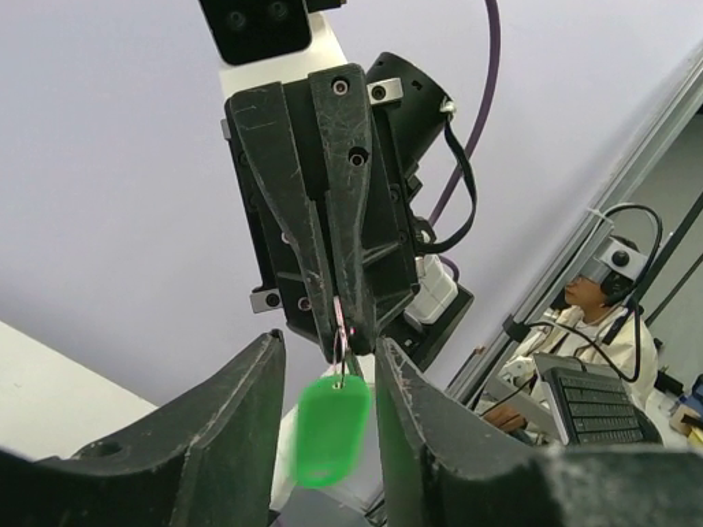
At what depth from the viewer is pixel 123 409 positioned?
2.545 ft

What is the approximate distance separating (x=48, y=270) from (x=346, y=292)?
81.7 centimetres

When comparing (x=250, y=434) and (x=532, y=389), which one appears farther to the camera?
(x=532, y=389)

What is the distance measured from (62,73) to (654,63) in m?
0.817

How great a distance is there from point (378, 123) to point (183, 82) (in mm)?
604

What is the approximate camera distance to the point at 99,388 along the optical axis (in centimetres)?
78.7

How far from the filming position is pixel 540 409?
2.759 feet

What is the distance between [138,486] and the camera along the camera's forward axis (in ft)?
0.159

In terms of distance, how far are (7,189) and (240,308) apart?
0.394 meters

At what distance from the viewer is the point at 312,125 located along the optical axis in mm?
220

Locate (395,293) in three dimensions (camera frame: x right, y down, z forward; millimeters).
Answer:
(19, 13, 229)

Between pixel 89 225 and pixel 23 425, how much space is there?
0.307 metres

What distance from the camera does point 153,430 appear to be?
0.081 meters

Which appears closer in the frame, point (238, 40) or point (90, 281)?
point (238, 40)

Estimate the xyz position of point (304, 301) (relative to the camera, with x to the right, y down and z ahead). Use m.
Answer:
(-0.020, 0.016, 0.228)

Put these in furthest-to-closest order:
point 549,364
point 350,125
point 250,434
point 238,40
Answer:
point 549,364, point 238,40, point 350,125, point 250,434

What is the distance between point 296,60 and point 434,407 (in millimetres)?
195

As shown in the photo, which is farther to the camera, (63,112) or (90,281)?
(90,281)

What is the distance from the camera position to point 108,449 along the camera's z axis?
0.238ft

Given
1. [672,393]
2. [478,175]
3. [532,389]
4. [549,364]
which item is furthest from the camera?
[672,393]

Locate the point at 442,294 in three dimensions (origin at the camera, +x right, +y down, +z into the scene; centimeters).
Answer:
(9.3, 3.2, 55.0)

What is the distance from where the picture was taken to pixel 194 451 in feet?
0.235

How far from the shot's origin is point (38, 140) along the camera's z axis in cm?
78.7
